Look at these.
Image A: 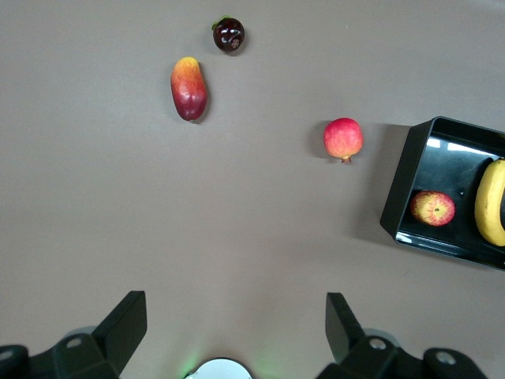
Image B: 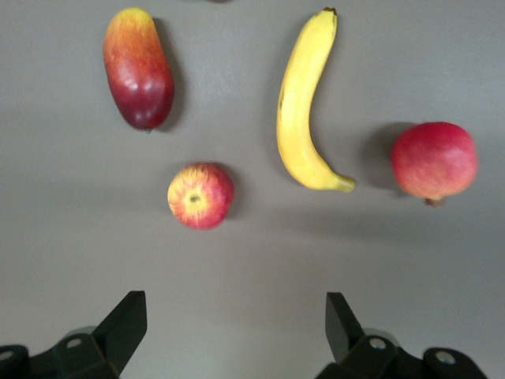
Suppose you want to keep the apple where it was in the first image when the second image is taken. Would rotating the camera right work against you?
yes
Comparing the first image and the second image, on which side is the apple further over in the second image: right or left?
left
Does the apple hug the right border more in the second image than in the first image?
no
